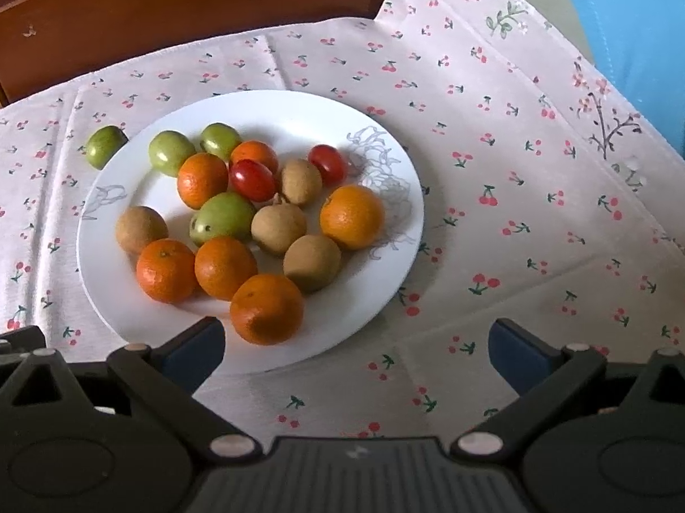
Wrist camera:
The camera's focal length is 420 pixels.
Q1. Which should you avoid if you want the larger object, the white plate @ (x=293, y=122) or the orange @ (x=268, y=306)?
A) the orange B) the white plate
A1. A)

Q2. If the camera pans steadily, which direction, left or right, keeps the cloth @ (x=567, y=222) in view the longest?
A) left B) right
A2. B)

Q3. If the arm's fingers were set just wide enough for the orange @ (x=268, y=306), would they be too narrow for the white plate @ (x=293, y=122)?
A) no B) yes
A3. B)

